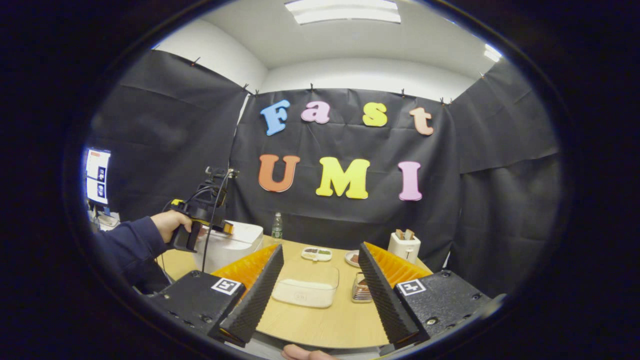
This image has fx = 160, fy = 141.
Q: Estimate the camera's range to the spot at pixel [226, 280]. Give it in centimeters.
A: Roughly 6.4 centimeters.
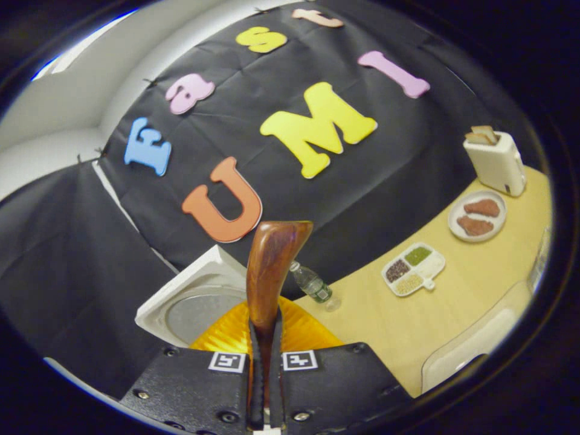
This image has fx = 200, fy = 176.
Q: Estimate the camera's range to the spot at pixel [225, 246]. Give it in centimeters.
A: Roughly 75.4 centimeters.
